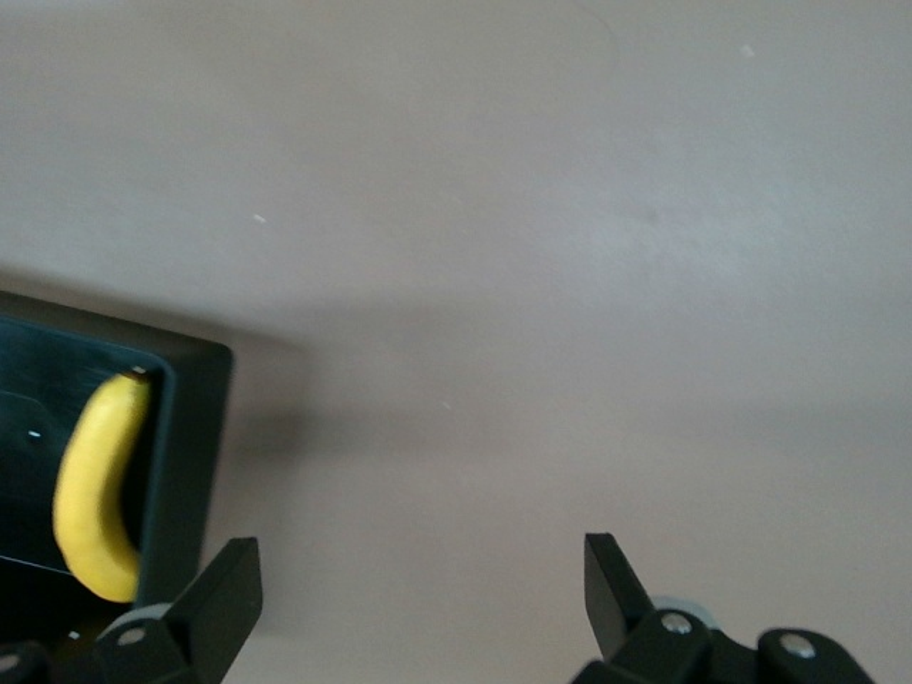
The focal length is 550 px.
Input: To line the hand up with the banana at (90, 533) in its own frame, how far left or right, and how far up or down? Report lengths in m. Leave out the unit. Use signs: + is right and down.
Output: [-0.245, 0.097]
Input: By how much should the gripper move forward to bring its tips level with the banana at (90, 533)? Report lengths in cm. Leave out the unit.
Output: 21.0
